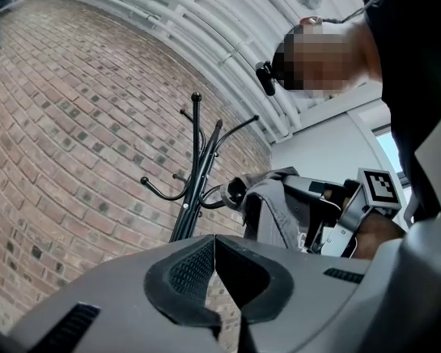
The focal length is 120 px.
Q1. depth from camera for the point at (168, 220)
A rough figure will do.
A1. 491 millimeters

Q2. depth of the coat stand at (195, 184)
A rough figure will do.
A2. 301 millimeters

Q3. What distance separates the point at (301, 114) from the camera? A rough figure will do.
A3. 1388 millimeters

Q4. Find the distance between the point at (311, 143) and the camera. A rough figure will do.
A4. 1248 millimeters

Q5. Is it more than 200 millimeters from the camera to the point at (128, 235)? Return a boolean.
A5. True

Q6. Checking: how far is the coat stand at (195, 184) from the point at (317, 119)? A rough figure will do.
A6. 1745 millimeters

